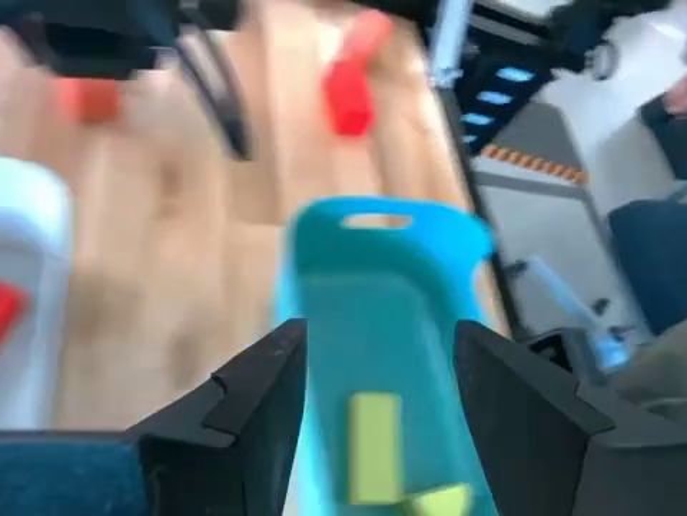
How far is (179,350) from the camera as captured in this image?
27.2cm

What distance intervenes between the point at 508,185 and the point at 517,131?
0.351 m

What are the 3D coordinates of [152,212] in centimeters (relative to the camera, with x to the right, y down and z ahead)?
(-12.6, -3.0, 30.6)

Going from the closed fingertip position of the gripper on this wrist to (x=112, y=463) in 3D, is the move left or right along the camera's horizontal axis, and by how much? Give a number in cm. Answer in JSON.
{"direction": "left", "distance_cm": 2.8}

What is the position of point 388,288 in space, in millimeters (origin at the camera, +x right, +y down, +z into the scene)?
(34, 23, 348)

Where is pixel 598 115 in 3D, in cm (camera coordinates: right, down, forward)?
(144.0, -80.3, 259.0)

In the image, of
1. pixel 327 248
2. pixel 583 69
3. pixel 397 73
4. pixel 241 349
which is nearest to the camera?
pixel 241 349

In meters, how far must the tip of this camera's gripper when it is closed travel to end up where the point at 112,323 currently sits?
0.212

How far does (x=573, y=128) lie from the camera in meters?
2.394

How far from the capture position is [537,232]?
72.75 inches

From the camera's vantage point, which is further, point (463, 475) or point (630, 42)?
point (630, 42)

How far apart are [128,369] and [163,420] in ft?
0.720

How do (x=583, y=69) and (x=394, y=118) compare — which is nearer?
(x=394, y=118)

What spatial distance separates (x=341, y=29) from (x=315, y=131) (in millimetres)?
157

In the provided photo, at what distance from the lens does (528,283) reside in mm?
1659

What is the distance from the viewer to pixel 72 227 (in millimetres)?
281

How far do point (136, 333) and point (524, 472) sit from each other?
244mm

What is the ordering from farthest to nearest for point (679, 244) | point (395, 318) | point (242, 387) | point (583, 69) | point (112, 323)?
point (679, 244) → point (583, 69) → point (395, 318) → point (112, 323) → point (242, 387)

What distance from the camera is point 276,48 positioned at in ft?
1.418

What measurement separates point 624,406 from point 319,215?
0.220m

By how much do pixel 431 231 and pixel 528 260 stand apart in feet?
5.102

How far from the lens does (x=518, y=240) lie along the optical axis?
1782mm

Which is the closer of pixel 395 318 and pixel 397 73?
pixel 395 318

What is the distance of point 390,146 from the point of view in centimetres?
42.9

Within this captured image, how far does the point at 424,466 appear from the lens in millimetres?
294

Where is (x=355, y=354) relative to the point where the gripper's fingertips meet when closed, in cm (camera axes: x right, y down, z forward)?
(-0.3, 4.5, 20.4)

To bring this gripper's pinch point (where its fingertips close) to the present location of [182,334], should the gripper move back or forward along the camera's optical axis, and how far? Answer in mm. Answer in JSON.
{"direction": "forward", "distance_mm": 167}
